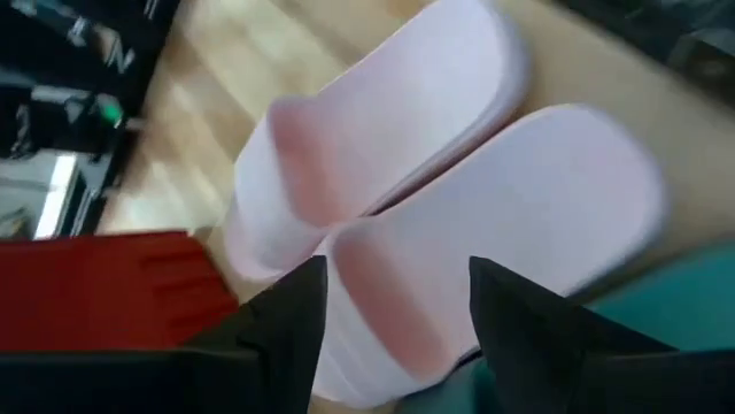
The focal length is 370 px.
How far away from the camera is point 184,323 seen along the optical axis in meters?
0.281

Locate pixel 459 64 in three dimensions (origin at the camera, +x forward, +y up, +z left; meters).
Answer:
(0.176, 0.069, -0.043)

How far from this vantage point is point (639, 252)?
160 mm

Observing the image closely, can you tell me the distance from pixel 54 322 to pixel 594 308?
0.994 ft

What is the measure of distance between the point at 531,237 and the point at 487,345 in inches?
3.37

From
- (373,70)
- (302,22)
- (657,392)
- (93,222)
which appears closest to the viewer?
(657,392)

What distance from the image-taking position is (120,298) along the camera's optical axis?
0.878 feet

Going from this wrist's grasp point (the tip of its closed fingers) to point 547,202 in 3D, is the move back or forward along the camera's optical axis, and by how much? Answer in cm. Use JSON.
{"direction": "forward", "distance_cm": 4.8}

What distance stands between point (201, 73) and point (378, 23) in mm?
208

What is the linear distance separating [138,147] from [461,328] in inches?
17.14

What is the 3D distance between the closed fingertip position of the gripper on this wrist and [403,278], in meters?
0.089

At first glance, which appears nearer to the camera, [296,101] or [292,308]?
[292,308]

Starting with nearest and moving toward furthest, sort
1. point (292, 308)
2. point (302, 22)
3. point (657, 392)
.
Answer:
point (657, 392) < point (292, 308) < point (302, 22)

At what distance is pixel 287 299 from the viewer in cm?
7.5

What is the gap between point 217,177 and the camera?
34.5cm

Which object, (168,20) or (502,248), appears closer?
(502,248)

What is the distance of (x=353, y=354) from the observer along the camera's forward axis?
18.5 cm

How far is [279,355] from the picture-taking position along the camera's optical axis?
0.062 meters

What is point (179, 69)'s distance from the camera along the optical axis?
38.0 cm

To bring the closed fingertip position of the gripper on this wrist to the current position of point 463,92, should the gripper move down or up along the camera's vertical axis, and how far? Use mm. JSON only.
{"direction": "up", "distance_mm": 75}

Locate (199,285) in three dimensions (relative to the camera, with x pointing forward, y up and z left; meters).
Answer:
(0.318, -0.064, 0.147)

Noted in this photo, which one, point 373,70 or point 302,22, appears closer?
point 373,70

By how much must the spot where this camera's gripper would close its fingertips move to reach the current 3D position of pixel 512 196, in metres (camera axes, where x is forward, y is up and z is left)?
(0.057, 0.026, -0.054)

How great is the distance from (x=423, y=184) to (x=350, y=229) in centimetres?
4.6

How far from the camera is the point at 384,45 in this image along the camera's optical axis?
206 mm

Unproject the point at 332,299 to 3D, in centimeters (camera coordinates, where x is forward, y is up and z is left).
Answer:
(18.8, -4.5, 1.9)

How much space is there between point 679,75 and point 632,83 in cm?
1.8
